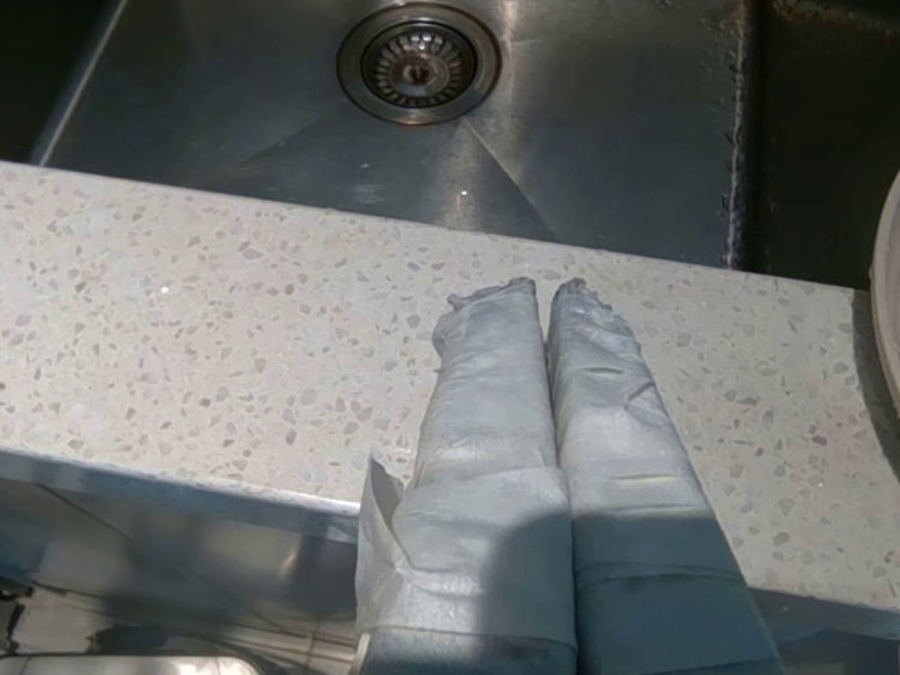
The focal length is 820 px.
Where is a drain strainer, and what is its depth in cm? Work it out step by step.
Location: (420, 56)
Endpoints: (338, 63), (497, 63)
Span in the image = 497 - 338 = 159 px
Physical span ~ 11.7 cm
Distance = focal length * physical span / span in the image = 820 * 11.7 / 159 = 60.3 cm
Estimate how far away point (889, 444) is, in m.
0.240
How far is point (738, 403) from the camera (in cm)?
24.6
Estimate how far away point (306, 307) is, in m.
0.260
